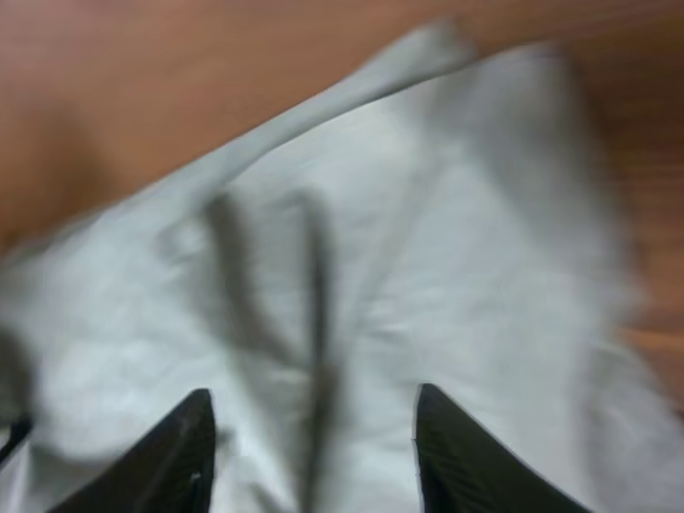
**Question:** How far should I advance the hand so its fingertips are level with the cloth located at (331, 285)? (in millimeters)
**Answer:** around 159 millimeters

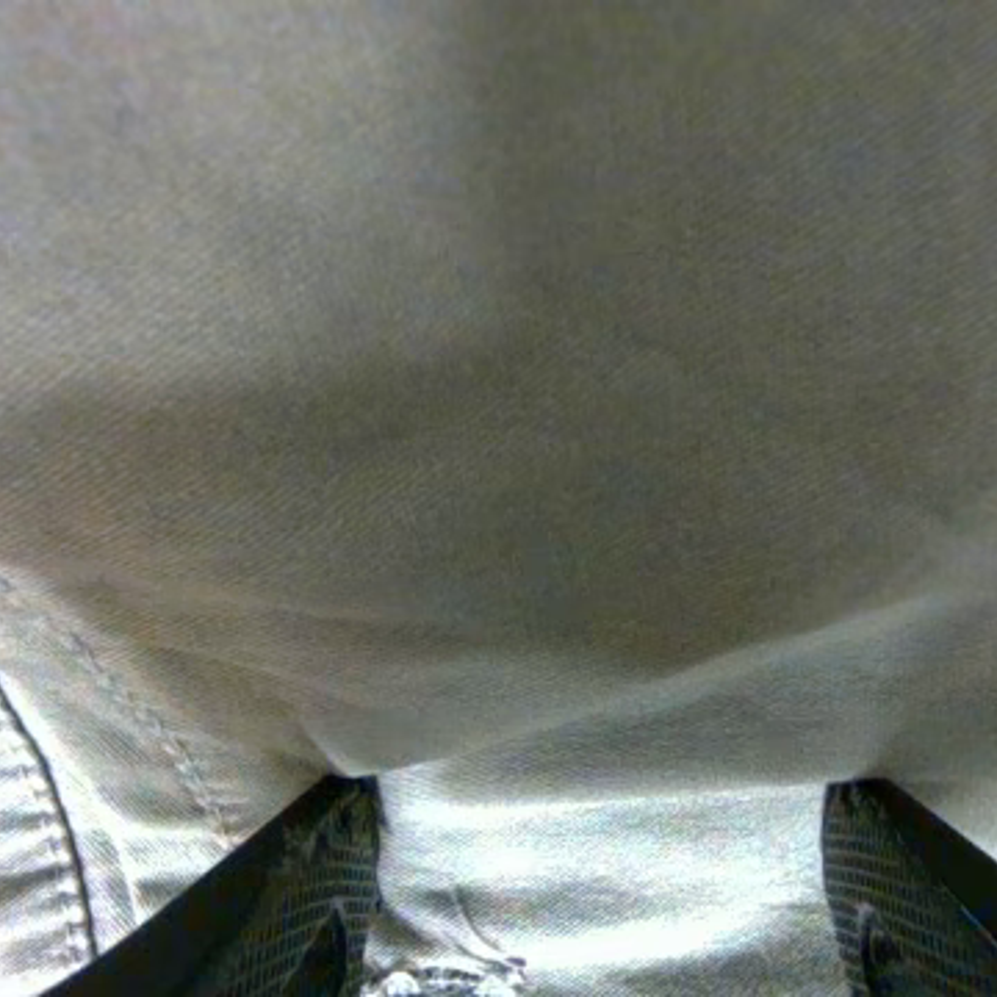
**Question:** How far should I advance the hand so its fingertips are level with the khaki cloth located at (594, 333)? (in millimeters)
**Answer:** around 9 millimeters

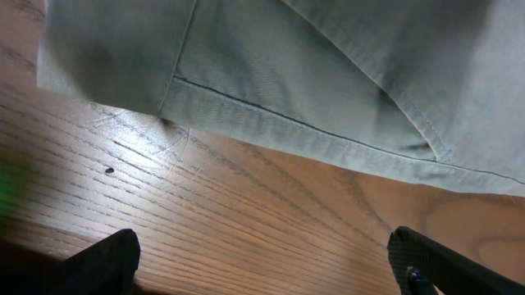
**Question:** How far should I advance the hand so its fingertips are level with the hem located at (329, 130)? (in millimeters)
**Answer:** around 54 millimeters

